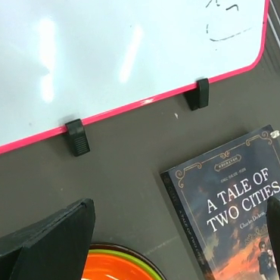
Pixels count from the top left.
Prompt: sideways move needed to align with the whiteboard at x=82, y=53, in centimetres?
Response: 7.5 centimetres to the left

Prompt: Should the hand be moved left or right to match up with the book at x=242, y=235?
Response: Right

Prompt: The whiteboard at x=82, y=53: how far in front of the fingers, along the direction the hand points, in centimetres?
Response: 13.1 centimetres

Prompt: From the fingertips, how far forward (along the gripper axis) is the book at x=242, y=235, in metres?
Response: 0.066 metres

